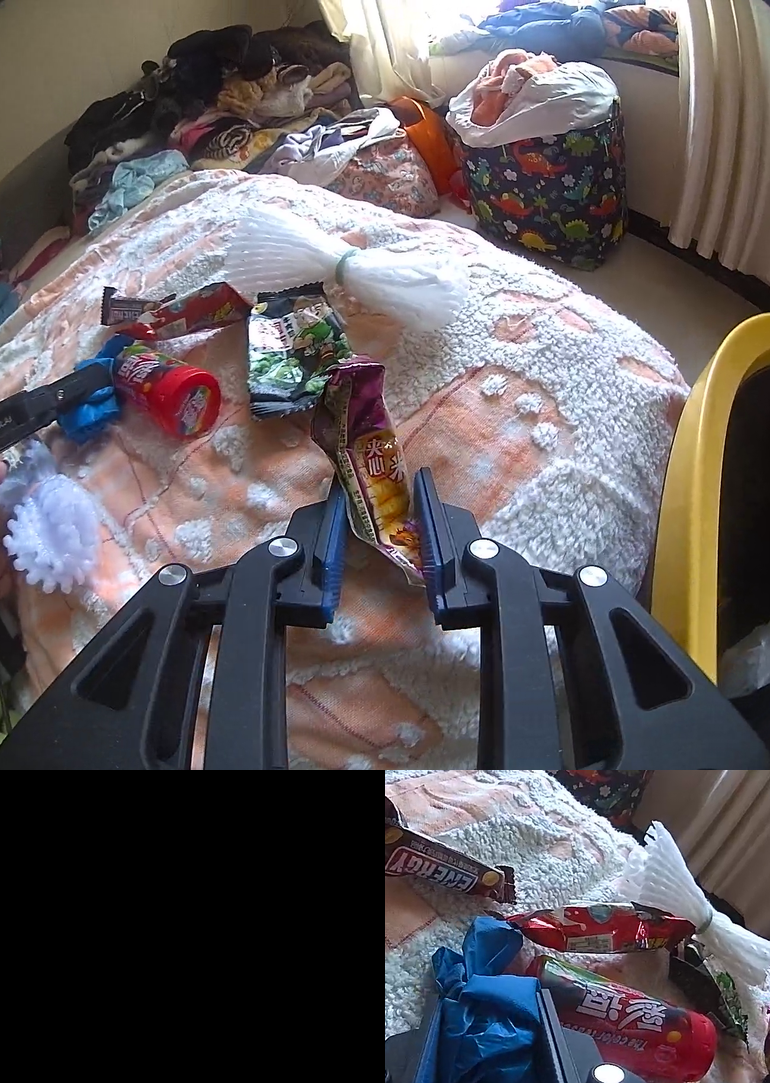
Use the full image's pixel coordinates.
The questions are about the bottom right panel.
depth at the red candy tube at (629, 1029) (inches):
5.5
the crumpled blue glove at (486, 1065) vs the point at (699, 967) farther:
point at (699, 967)
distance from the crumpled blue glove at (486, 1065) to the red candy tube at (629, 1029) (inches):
2.6
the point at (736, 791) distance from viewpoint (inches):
42.9
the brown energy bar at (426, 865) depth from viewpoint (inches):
5.5
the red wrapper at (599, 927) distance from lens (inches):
6.7
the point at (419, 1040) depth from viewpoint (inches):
3.3
